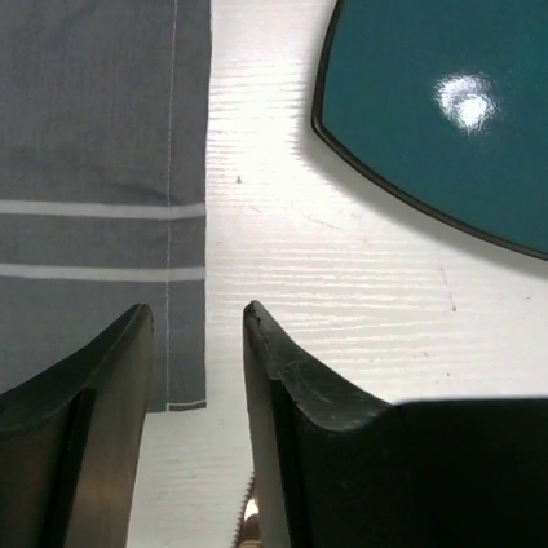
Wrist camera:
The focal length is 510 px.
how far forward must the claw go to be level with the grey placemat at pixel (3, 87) 5.8 in
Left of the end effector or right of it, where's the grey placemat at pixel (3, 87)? Left
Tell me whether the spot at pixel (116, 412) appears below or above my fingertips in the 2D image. Below
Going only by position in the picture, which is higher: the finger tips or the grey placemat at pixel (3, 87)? The grey placemat at pixel (3, 87)
